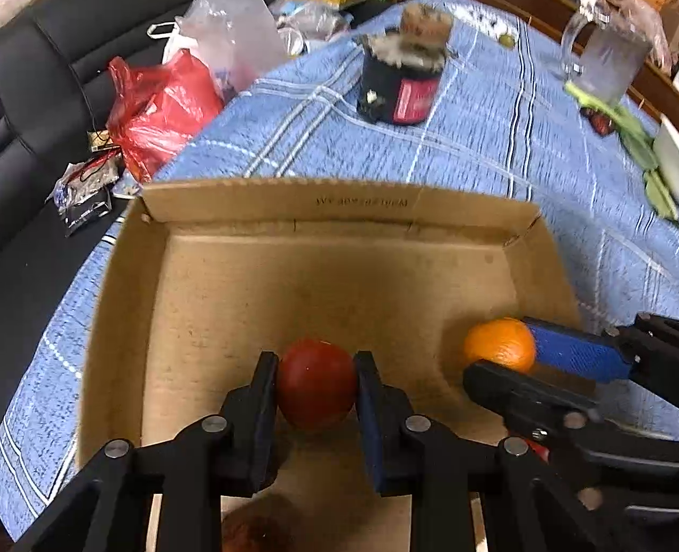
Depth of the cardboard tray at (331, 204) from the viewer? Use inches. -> 5.7
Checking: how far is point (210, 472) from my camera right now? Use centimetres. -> 6.0
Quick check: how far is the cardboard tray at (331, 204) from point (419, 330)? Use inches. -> 2.8
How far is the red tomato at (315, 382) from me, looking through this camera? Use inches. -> 3.9
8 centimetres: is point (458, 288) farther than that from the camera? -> Yes
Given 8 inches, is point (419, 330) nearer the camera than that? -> Yes
